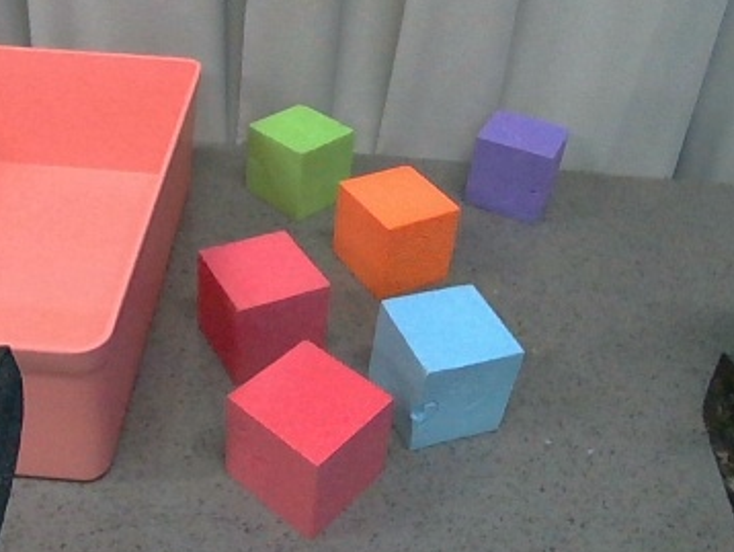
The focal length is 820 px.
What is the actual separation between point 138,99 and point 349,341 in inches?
10.44

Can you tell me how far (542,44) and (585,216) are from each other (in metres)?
0.15

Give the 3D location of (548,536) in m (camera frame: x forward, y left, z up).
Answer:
(0.428, -0.090, -0.130)

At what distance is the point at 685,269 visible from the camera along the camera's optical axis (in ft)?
2.11

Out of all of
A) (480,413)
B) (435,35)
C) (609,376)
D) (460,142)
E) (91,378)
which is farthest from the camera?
(460,142)

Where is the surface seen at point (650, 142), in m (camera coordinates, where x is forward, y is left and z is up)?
(0.735, -0.246, 0.117)

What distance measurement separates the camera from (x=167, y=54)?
2.213 feet

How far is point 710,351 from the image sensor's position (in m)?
0.56

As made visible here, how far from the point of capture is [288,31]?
0.66 metres

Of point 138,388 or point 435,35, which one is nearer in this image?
point 138,388

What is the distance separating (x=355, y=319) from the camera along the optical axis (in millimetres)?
549

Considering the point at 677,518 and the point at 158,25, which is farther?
the point at 158,25

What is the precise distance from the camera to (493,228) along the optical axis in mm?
659

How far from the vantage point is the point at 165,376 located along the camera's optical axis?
0.48 meters

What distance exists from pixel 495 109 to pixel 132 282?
0.41 m

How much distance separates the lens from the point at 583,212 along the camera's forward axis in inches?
27.38

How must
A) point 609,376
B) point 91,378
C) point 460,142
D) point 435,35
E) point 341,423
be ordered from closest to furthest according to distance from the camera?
point 91,378
point 341,423
point 609,376
point 435,35
point 460,142

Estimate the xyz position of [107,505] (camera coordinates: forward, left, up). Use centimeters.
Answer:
(40.5, 13.0, -11.5)

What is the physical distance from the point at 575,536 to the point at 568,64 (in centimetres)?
40.8

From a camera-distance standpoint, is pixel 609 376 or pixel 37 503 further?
pixel 609 376

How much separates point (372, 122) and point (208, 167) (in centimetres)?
15.3

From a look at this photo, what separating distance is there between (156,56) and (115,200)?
0.14 meters

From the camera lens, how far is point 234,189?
2.168ft
